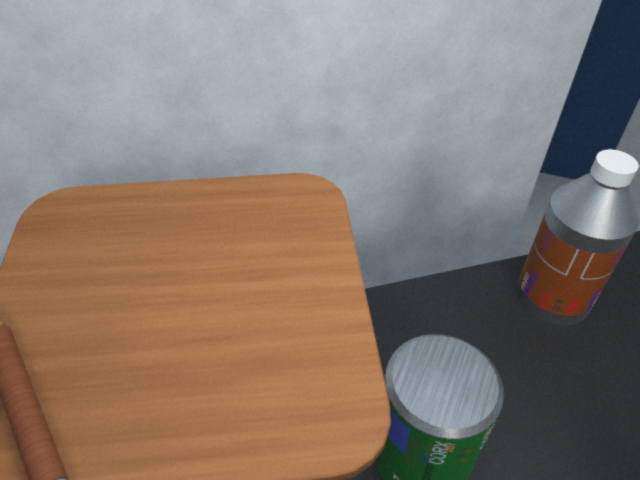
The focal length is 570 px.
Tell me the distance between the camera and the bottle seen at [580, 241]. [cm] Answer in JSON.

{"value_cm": 45.2}

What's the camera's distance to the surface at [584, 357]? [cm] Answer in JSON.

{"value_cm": 49.9}

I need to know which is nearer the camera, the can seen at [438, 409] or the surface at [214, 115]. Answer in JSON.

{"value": "can seen at [438, 409]"}

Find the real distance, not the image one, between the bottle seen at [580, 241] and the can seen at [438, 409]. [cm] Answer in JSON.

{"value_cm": 20.1}

